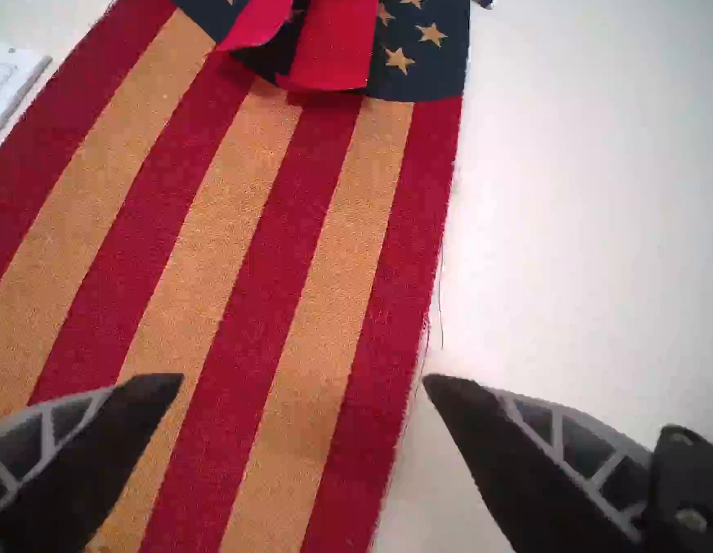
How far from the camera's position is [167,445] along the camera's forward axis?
23.0 cm

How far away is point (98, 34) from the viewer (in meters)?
0.278

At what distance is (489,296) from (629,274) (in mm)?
191

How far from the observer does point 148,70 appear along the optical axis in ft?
0.961

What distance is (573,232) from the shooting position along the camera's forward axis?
40.7 cm

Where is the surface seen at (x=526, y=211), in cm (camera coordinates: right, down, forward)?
(16.6, -6.3, 39.3)

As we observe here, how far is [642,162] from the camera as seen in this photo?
48.9 centimetres

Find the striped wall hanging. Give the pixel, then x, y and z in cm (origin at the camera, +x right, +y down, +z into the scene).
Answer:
(215, 234), at (-10.0, -3.1, 27.6)

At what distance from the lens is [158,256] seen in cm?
25.8

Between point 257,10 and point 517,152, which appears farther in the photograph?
point 517,152

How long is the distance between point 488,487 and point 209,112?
0.315m

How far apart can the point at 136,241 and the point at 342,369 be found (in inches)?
6.70

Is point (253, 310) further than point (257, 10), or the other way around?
point (257, 10)

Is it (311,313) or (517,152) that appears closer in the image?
(311,313)

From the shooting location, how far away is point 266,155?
0.306 metres

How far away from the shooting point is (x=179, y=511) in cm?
22.1

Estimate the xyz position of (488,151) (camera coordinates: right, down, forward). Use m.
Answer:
(0.133, -0.124, 0.400)

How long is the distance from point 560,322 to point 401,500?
21.3 centimetres
